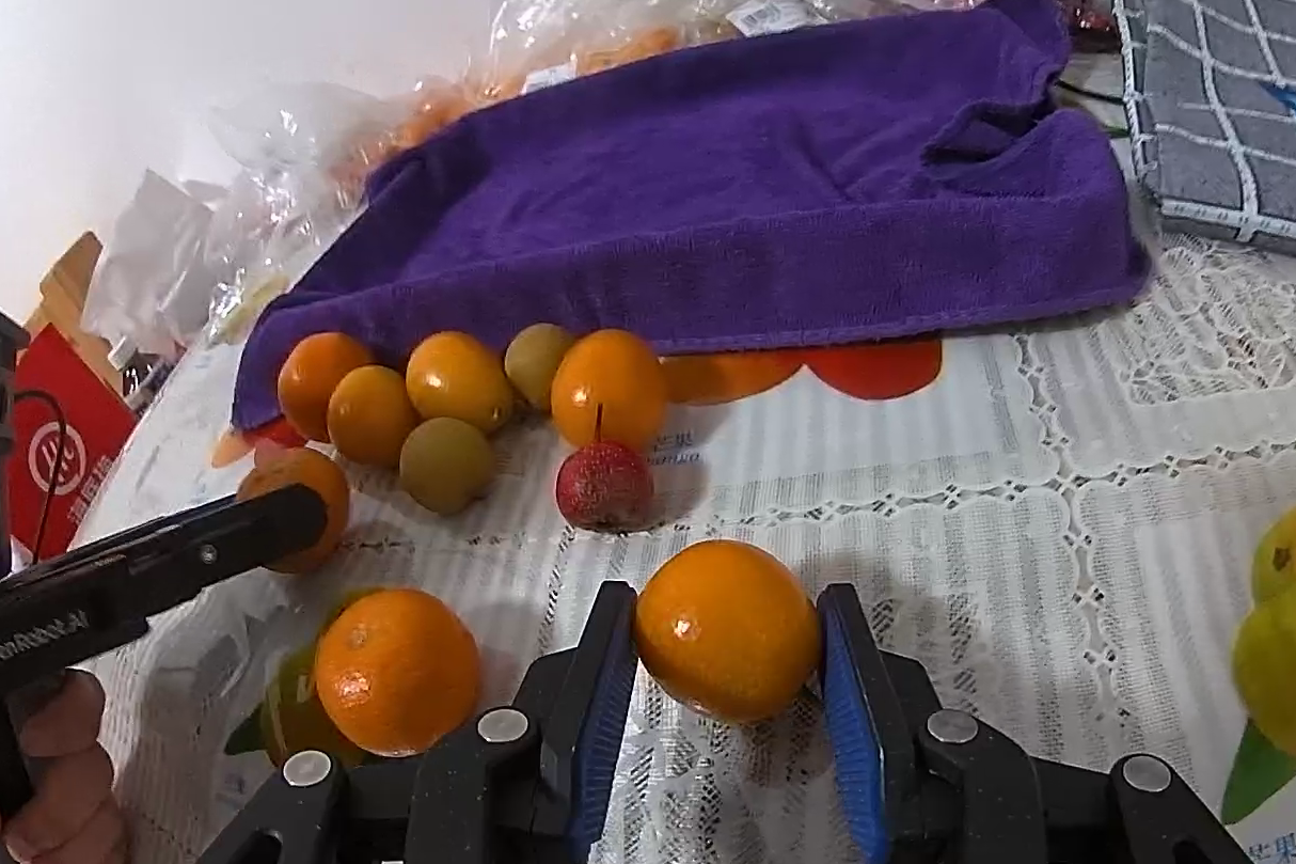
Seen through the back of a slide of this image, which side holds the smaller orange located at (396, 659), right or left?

right

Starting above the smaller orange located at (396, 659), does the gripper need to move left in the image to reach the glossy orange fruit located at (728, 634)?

no

